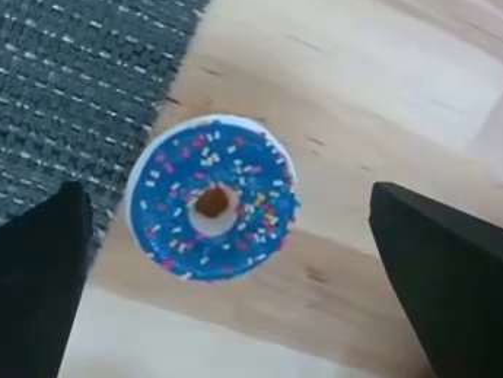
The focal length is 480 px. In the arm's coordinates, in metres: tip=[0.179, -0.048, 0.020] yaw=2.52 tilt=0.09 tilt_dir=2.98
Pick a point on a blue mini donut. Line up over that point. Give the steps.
Blue mini donut: at (220, 153)
Going straight down, the gripper lands at: (224, 166)
Gap right in the picture ≈ -0.001 m
Gap up in the picture ≈ 0.003 m
Picture right, in the arm's axes = (cos(yaw), sin(yaw)) = (cos(2.52), sin(2.52)) = (-0.813, 0.582)
Picture up, in the arm's axes = (-sin(yaw), cos(yaw)) = (-0.582, -0.813)
Move = gap right × picture right + gap up × picture up = -0.001 × (-0.813, 0.582) + 0.003 × (-0.582, -0.813) = (-0.001, -0.003) m
Goal = tip + move = (0.179, -0.048) + (-0.001, -0.003) = (0.178, -0.051) m
Distance to move = √((-0.001)² + (-0.003)²) = 0.003 m
Lined up to begin with (within 0.02 m)? 0.003 < 0.02, so yes
